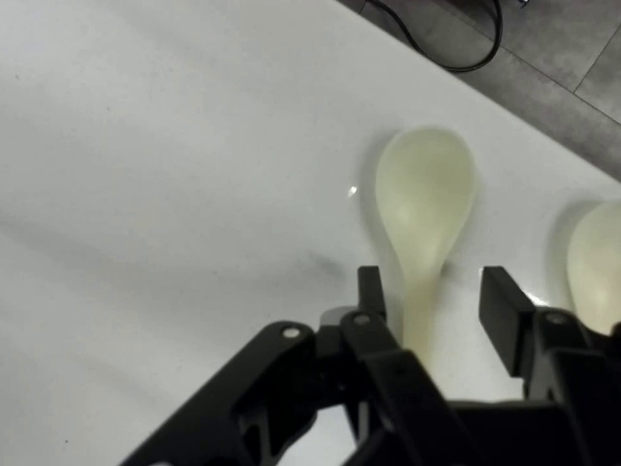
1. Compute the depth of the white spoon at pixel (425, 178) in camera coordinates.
~6.7 in
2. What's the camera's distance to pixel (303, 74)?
~6.8 in
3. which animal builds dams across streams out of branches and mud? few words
the beaver
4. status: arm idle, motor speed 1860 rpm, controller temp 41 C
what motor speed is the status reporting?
The motor speed is reported as 1860 rpm.
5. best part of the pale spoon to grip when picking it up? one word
Handle
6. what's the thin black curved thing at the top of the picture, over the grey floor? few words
a black cable
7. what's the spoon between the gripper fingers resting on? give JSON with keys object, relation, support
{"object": "spoon", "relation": "on", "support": "white tabletop"}
